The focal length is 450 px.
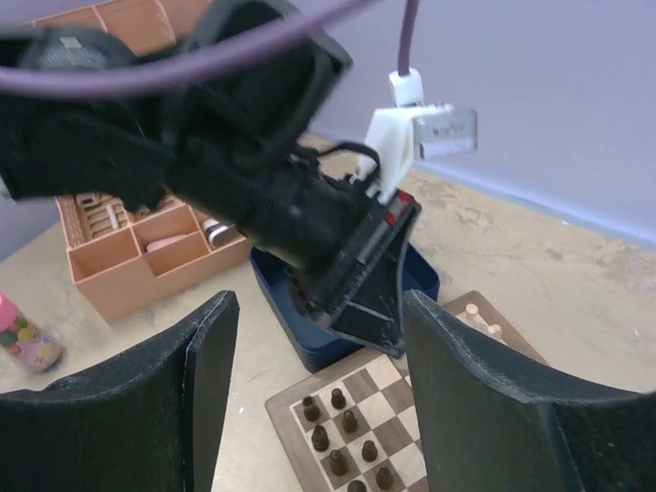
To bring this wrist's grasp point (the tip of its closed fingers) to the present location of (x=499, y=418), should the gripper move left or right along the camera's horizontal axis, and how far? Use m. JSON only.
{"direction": "right", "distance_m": 0.029}

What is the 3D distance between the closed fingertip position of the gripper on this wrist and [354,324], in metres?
0.156

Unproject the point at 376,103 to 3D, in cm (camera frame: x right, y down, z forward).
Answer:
(8.1, -23.9, 74.7)

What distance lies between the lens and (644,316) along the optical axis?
532mm

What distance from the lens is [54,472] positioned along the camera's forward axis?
5.3 cm

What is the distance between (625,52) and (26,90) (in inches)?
22.97

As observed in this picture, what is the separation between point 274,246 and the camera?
266 mm

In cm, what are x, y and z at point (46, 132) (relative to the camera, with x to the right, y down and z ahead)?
(-12.0, -4.8, 18.8)

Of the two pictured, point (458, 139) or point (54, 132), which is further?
point (458, 139)

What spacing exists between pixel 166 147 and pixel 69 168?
44mm

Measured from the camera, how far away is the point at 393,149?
259mm

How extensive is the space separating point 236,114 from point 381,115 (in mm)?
87

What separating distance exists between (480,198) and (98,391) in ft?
2.256

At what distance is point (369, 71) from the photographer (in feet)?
2.349

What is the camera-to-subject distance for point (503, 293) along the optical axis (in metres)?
0.569

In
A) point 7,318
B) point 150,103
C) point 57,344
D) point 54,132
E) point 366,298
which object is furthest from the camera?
point 57,344

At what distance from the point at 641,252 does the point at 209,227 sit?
0.587m

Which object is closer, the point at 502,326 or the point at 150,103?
the point at 150,103

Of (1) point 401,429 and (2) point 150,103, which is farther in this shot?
(1) point 401,429

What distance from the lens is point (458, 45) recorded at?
60.9 cm

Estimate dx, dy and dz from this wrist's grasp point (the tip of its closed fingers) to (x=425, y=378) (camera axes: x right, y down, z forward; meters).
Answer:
(0.028, 0.017, -0.035)

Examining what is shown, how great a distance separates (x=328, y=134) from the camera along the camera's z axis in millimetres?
851

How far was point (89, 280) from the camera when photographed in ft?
1.728

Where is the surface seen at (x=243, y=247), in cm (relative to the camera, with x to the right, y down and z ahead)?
(-11.8, 0.2, 62.2)

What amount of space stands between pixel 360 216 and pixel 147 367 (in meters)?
0.200

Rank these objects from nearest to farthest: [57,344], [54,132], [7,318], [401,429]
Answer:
[54,132]
[401,429]
[7,318]
[57,344]

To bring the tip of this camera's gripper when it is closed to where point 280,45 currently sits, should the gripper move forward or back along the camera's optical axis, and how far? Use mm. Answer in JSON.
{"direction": "forward", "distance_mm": 40}
